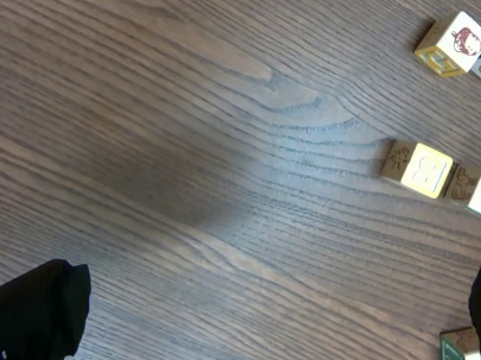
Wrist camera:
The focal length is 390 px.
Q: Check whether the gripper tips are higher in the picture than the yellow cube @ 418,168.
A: nope
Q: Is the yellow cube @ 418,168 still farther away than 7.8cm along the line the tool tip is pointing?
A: yep
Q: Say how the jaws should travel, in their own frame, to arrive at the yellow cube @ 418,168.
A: right by 10.4cm, down by 5.5cm, forward by 15.8cm
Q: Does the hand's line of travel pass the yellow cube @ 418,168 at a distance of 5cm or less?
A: nope
